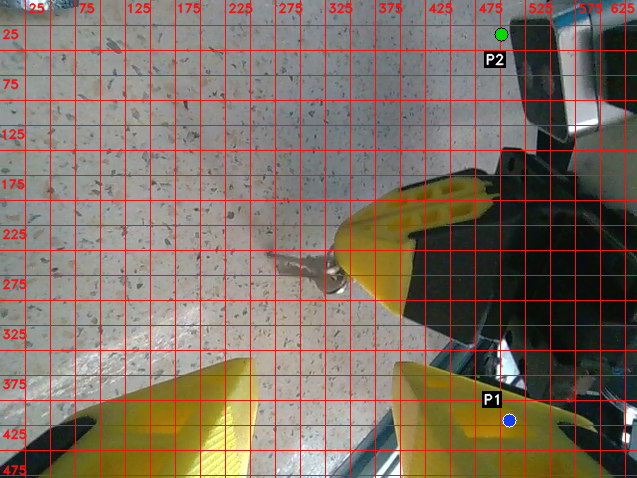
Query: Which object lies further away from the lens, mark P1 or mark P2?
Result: mark P2
